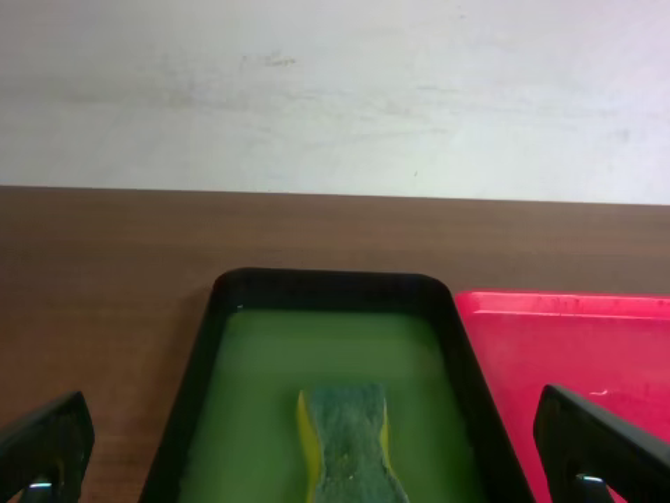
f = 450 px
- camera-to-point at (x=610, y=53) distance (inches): 21.9
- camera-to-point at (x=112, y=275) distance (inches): 16.8
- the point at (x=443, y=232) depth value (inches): 21.5
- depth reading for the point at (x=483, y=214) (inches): 23.5
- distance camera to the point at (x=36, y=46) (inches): 20.7
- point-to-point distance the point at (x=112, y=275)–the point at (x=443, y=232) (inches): 14.4
